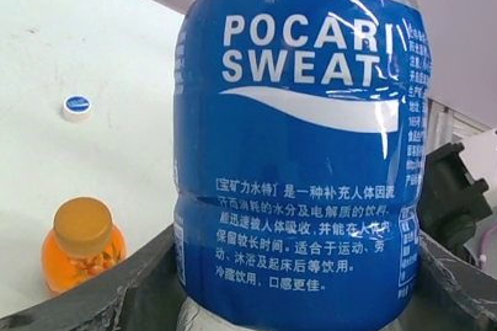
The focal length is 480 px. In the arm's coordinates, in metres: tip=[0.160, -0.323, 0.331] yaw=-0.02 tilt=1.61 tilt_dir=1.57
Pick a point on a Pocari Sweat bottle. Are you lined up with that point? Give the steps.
Pocari Sweat bottle: pixel (304, 62)
Where the gripper would land if it went straight down: (293, 233)
Gap right in the picture: about -0.017 m (as if seen from straight overhead; perspective puts the point's pixel right of the landing spot)
Gap up in the picture: about -0.007 m (as if seen from straight overhead; perspective puts the point's pixel above the landing spot)
Picture right, in the arm's axes = (cos(yaw), sin(yaw)) = (cos(-0.02), sin(-0.02)) = (1.000, -0.020)
Picture up, in the arm's axes = (-sin(yaw), cos(yaw)) = (0.020, 1.000)
Move = gap right * picture right + gap up * picture up = -0.017 * (1.000, -0.020) + (-0.007) * (0.020, 1.000) = (-0.017, -0.007) m
Target = tip + move = (0.160, -0.323) + (-0.017, -0.007) = (0.143, -0.330) m
Length of the move = sqrt((-0.017)^2 + (-0.007)^2) = 0.018 m
Lined up (within 0.02 m)? 0.018 < 0.02, so yes
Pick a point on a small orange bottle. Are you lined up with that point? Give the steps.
Small orange bottle: pixel (83, 245)
Where the gripper would land if it went straight down: (293, 233)
Gap right in the picture: about -0.097 m
Gap up in the picture: about 0.107 m (as if seen from straight overhead; perspective puts the point's pixel below the landing spot)
Picture right, in the arm's axes = (cos(yaw), sin(yaw)) = (cos(-0.02), sin(-0.02)) = (1.000, -0.020)
Picture up, in the arm's axes = (-sin(yaw), cos(yaw)) = (0.020, 1.000)
Move = gap right * picture right + gap up * picture up = -0.097 * (1.000, -0.020) + 0.107 * (0.020, 1.000) = (-0.095, 0.109) m
Target = tip + move = (0.160, -0.323) + (-0.095, 0.109) = (0.065, -0.214) m
Length of the move = sqrt((-0.095)^2 + 0.109^2) = 0.145 m
Lined up (within 0.02 m)? 0.145 >= 0.02, so no
